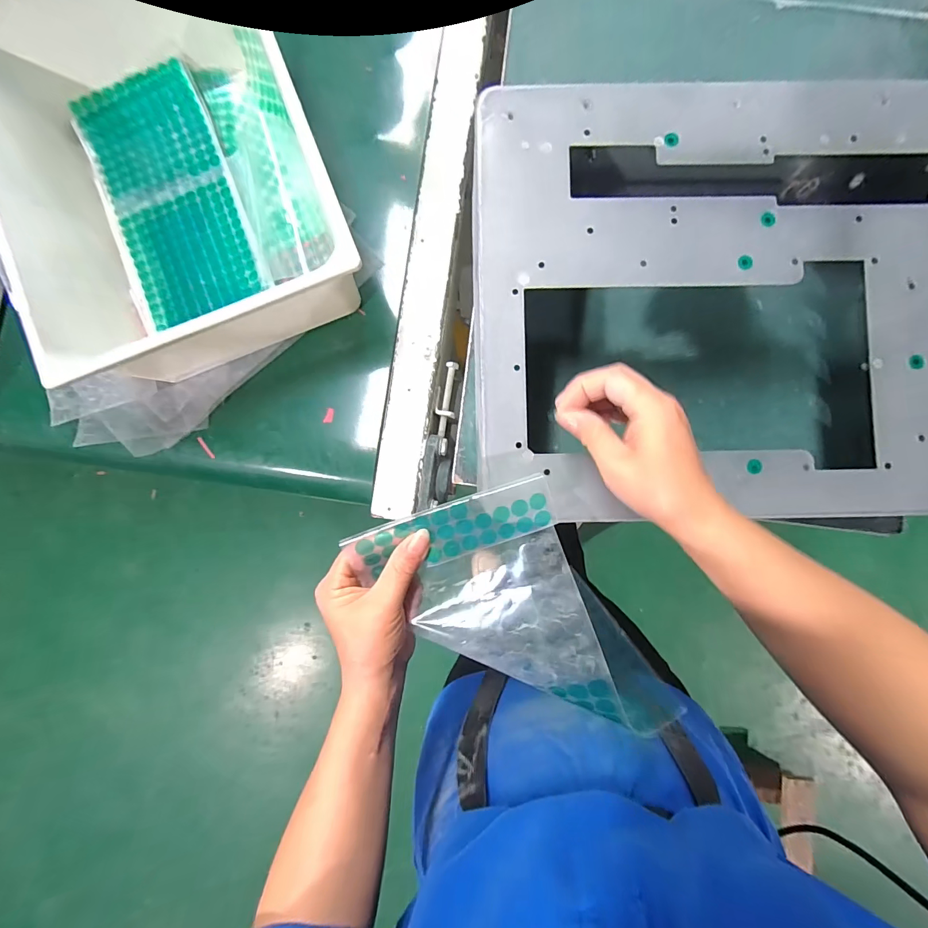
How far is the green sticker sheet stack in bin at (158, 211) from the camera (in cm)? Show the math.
Edge pixels: (125, 77), (213, 311)
Physical size ≈ 26.9 cm
Size in the image = √((213 − 125)² + (311 − 77)²) = 250 px
Focal length ≈ 410 px
Depth = focal length × physical size / size in the image = 410 × 26.9 / 250 = 44.1 cm
